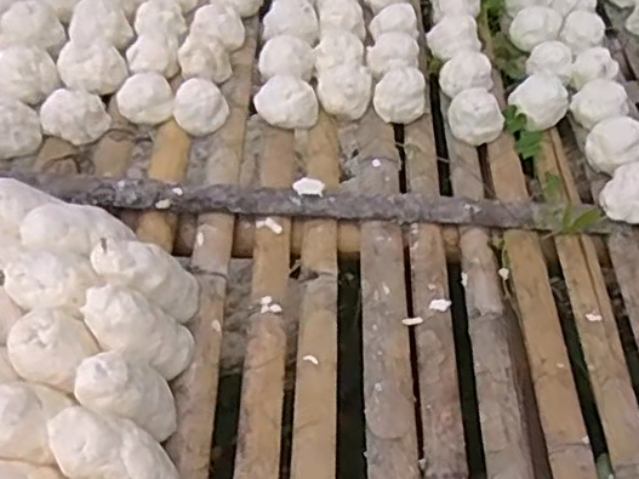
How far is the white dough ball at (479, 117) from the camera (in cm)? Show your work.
Edges: (475, 87), (475, 146)
Real size ~ 7.8 cm
Size in the image = 146 - 87 = 59 px
Focal length ~ 740 px
Depth = focal length * real size / size in the image = 740 * 7.8 / 59 = 97.8 cm
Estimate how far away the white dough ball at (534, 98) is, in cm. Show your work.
Edges: (520, 115), (559, 79)
Real size ~ 7.3 cm
Size in the image = sqrt((559 - 520)**2 + (115 - 79)**2) = 53 px
Depth = focal length * real size / size in the image = 740 * 7.3 / 53 = 101.9 cm
